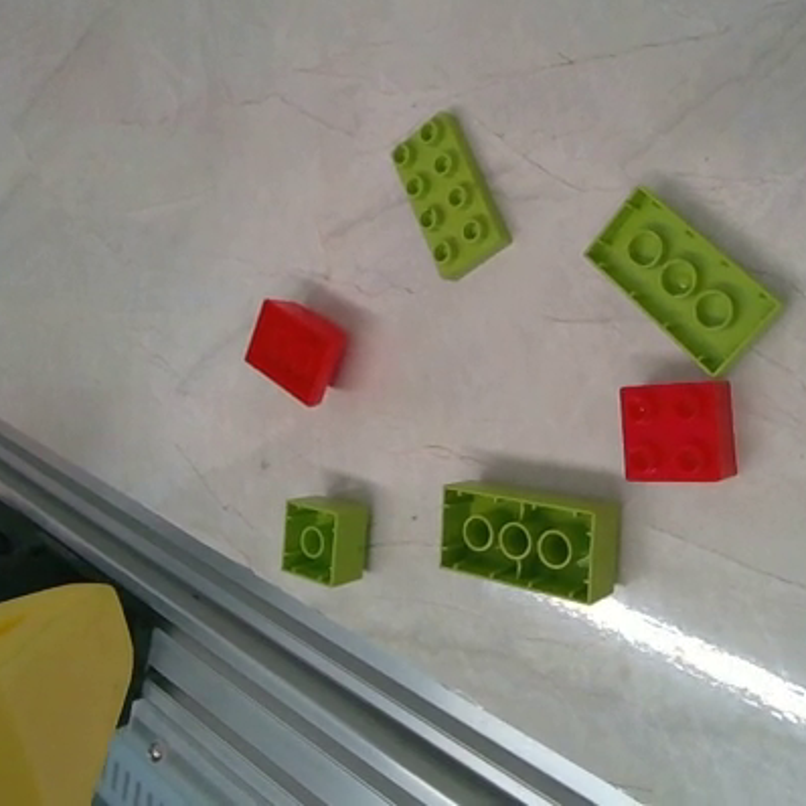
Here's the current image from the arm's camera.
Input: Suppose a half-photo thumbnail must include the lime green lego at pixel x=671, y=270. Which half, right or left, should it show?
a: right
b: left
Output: a: right
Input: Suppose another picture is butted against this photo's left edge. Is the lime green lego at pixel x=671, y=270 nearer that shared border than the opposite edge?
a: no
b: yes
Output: a: no
